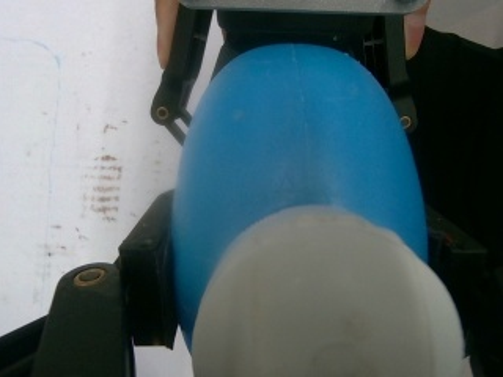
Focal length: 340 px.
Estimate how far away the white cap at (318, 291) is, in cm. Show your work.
Physical span ≈ 4.1 cm
Edges: (206, 291), (445, 291)
Span in pixels = 445 - 206 = 239 px
Depth = focal length × physical span / span in pixels = 340 × 4.1 / 239 = 5.8 cm
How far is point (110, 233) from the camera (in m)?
0.378
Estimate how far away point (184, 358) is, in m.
0.386
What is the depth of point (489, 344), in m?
0.068
